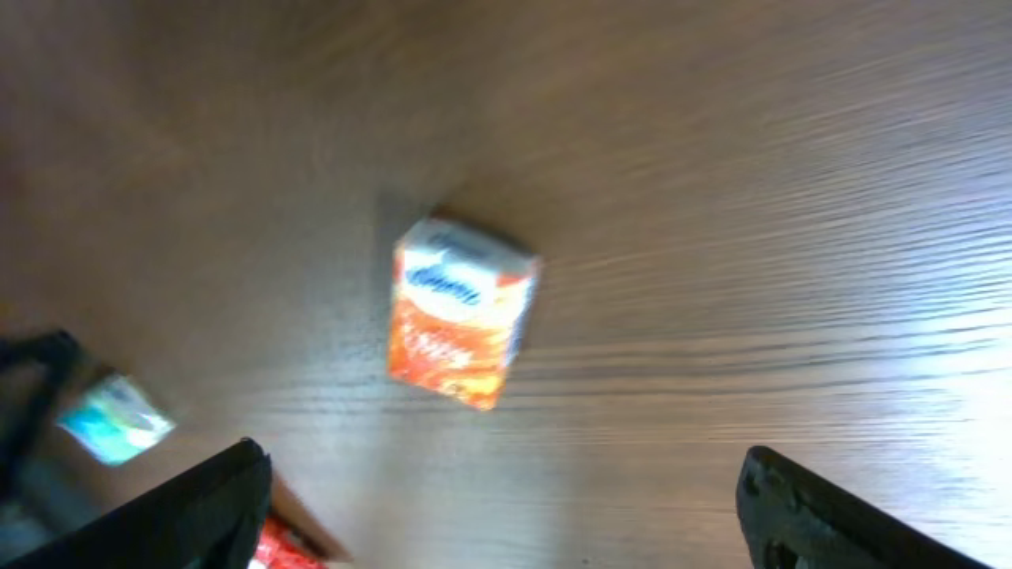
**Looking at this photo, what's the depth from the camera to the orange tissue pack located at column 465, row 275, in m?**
0.200 m.

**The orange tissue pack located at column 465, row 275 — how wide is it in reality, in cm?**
5.5 cm.

